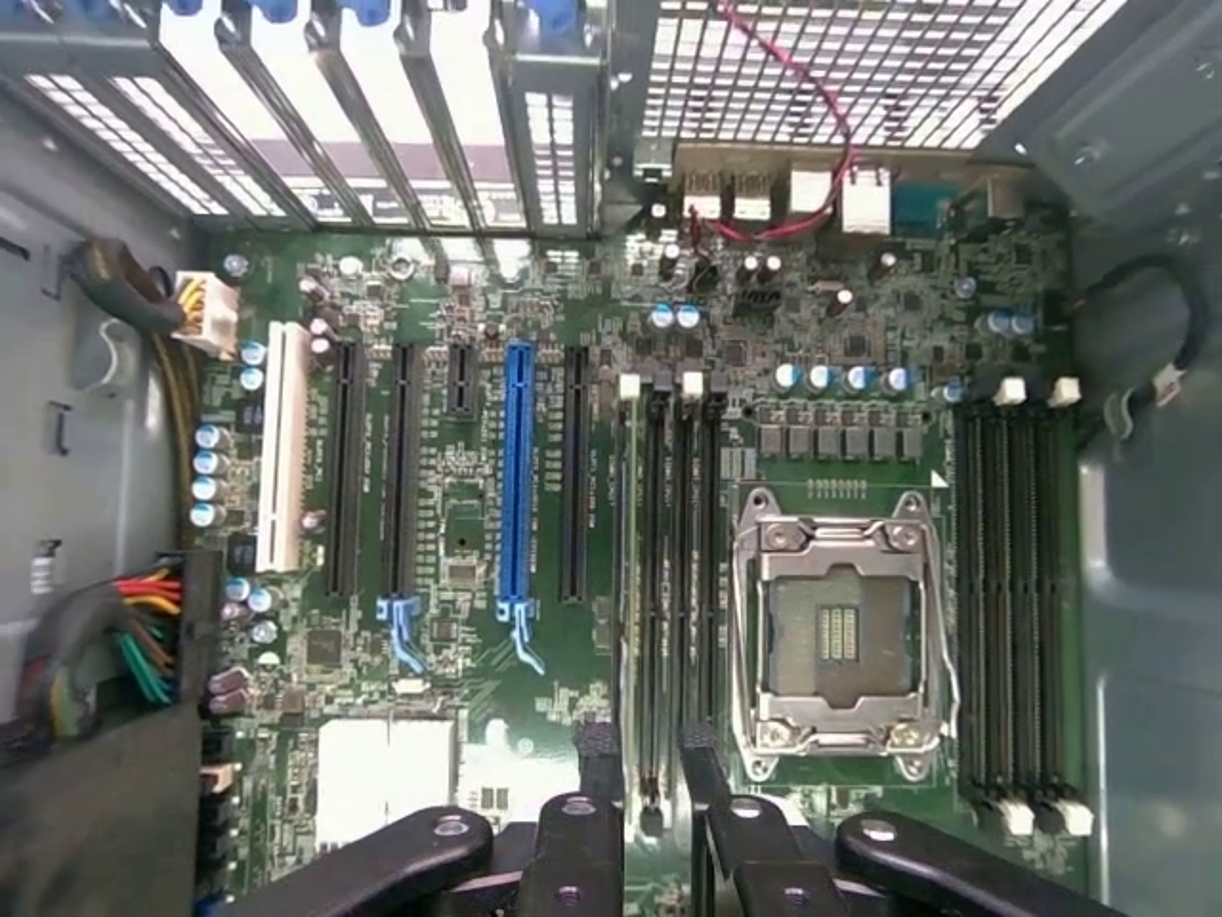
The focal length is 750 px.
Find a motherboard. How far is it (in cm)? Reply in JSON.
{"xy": [646, 486], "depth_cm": 27.4}
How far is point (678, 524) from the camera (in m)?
0.27
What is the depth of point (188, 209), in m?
0.26
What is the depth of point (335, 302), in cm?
27.6
